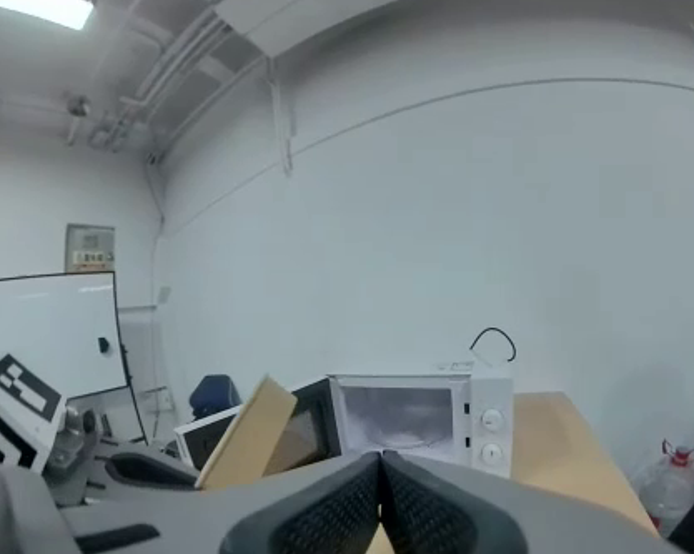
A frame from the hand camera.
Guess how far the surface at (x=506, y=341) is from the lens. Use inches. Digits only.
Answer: 32.6
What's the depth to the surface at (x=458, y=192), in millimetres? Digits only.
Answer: 972
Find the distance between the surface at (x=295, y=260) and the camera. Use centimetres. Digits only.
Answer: 134.6
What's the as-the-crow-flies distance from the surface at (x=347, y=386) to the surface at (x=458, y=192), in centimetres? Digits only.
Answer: 87.1
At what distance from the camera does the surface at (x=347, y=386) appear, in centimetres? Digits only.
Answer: 57.4
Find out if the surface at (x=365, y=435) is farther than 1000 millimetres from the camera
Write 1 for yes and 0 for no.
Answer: 0
